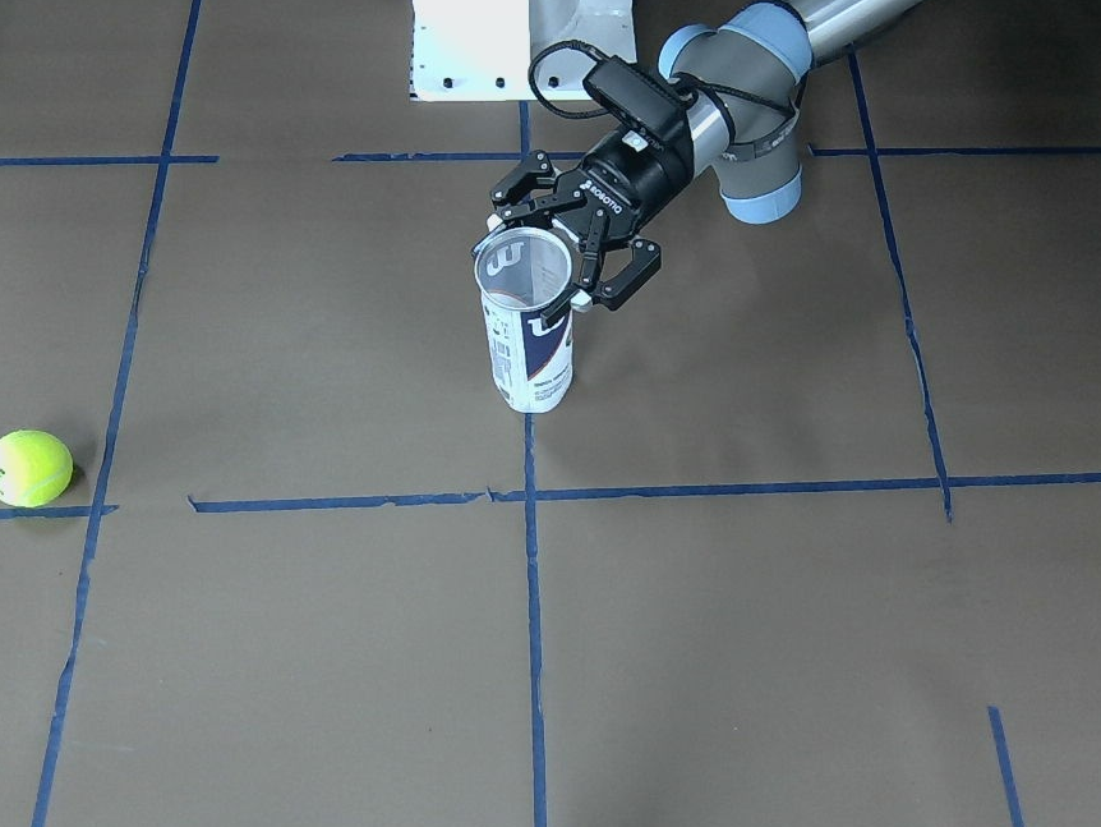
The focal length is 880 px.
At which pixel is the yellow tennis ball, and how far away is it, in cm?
(21, 468), 75.9 cm
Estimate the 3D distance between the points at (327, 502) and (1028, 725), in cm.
65.6
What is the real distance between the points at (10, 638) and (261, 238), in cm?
43.9
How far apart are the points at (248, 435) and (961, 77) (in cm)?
91.2
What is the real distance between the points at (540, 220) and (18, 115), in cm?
67.4
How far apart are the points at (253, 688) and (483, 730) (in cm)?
20.0
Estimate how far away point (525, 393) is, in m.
0.83
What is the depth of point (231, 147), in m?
0.98
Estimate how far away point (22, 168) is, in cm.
96.1
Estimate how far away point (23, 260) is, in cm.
91.2
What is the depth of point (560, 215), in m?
0.71
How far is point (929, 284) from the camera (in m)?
0.96
